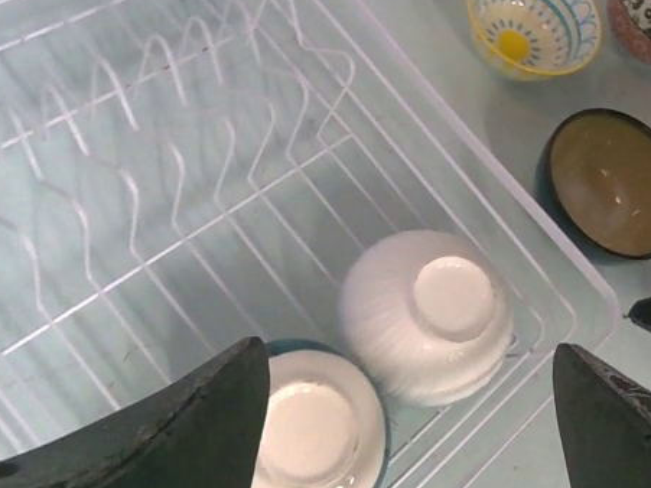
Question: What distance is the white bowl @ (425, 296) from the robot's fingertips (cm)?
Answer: ~20.9 centimetres.

